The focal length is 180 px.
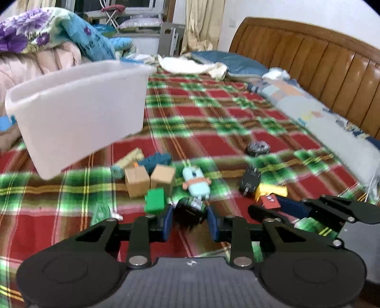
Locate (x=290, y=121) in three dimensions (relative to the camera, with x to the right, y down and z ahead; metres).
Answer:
(0.357, -0.168, 0.545)

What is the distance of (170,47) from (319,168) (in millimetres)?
1979

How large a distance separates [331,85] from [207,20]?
158.9 centimetres

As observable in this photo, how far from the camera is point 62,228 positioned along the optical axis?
171 mm

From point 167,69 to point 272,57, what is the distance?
752 mm

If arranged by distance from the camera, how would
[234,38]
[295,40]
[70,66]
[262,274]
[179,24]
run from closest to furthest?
[262,274] → [70,66] → [295,40] → [234,38] → [179,24]

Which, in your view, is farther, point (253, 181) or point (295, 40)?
point (295, 40)

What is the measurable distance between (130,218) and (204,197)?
0.105 metres

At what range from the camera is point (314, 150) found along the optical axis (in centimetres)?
42.3

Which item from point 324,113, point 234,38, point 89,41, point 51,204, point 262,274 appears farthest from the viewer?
point 234,38

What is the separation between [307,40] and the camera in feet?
2.232

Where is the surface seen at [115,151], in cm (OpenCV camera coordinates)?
(-13.2, -3.1, 29.8)

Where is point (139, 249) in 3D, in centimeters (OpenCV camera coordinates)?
(-2.1, 3.4, 6.8)

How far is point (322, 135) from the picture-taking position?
0.465 meters

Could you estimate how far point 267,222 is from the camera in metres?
0.092

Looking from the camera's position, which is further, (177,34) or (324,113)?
(177,34)

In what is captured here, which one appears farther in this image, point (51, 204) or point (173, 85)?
point (173, 85)

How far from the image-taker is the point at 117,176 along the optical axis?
0.249m

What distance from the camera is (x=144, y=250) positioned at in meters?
0.067

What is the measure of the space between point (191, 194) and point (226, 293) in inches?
7.99

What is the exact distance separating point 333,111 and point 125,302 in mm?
1029

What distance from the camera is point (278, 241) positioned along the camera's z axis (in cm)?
7.0

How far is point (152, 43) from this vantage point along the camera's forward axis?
1.613 metres
